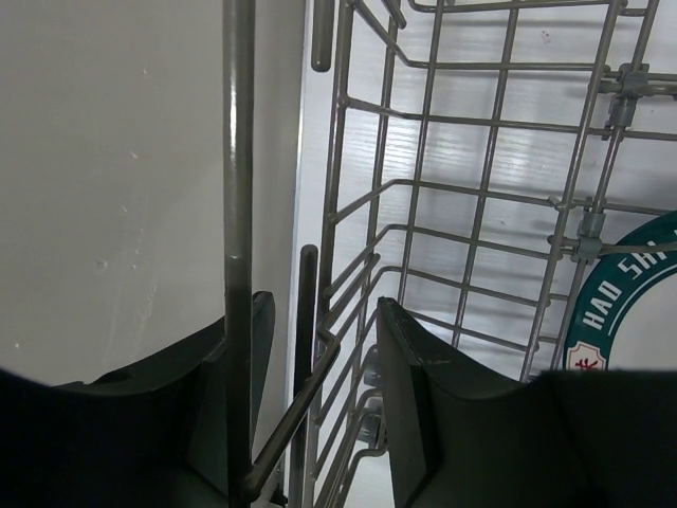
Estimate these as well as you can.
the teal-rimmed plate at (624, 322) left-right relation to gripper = Right
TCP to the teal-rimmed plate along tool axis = 4.2 cm
